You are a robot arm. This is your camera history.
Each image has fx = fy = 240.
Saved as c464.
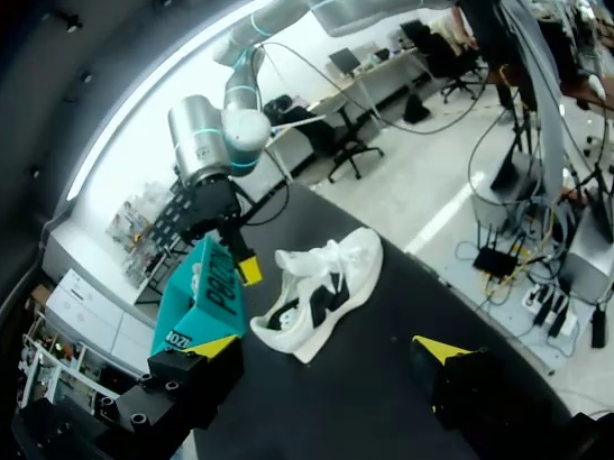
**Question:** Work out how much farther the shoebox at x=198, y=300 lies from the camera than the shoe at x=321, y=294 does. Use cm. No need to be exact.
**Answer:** 14cm

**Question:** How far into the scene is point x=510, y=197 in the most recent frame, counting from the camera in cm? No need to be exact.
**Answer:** 72cm

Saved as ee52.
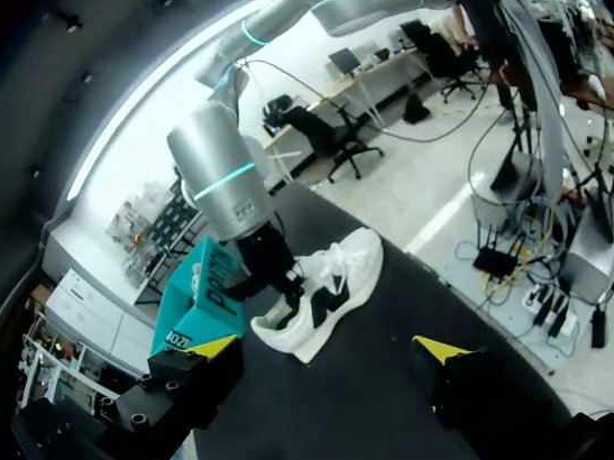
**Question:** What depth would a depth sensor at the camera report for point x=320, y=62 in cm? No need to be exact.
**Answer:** 285cm

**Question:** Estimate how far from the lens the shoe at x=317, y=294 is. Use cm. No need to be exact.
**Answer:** 38cm

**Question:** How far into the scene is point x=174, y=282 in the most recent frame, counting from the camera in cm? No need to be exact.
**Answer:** 85cm

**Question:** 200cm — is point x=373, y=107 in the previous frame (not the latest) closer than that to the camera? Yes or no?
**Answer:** no

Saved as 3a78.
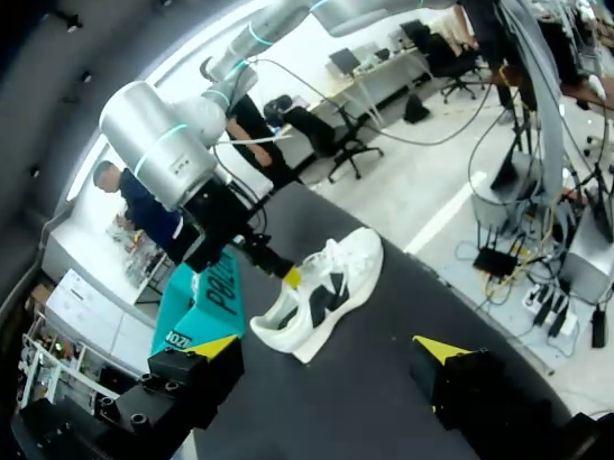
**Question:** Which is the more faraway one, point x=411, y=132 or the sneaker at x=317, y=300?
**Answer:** point x=411, y=132

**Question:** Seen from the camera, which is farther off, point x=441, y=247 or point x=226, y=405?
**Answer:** point x=441, y=247

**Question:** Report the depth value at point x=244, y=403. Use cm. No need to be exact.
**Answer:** 40cm

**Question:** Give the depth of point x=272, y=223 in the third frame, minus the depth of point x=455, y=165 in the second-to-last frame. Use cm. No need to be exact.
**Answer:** -67cm

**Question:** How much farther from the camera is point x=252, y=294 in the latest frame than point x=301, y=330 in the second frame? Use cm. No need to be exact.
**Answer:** 30cm

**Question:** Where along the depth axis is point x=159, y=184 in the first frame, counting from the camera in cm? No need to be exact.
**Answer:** 262cm

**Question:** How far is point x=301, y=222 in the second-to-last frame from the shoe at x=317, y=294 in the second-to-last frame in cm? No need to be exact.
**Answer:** 40cm

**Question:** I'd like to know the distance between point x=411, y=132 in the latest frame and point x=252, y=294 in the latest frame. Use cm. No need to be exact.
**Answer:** 249cm

